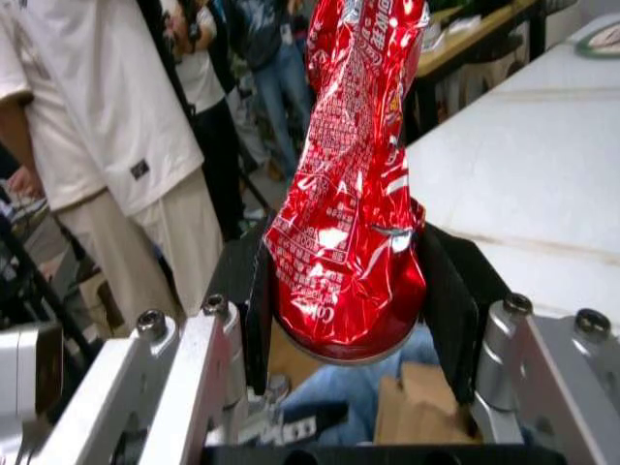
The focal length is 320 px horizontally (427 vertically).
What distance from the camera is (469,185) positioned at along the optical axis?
0.487m

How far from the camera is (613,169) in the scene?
0.395 meters

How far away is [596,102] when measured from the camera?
20.17 inches

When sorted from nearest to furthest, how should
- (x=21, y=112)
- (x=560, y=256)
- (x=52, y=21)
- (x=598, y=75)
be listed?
(x=560, y=256) → (x=598, y=75) → (x=52, y=21) → (x=21, y=112)

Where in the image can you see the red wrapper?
[353, 184]

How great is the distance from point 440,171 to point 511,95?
259mm

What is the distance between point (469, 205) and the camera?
0.452m

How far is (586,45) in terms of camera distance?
0.672 metres

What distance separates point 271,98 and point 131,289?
1489 mm

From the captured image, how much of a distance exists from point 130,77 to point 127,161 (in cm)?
16.3

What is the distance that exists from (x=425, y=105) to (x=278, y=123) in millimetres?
1380

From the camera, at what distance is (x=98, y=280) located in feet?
5.269

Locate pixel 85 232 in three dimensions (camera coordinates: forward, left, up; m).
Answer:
(1.082, 0.762, 0.005)

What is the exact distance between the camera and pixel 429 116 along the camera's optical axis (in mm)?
1212

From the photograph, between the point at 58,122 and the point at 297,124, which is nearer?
the point at 58,122

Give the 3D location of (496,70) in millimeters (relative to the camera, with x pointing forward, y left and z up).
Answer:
(1937, -1197, 766)

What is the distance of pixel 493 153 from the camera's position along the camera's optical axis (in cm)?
52.4

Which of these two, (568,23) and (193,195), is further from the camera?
(568,23)
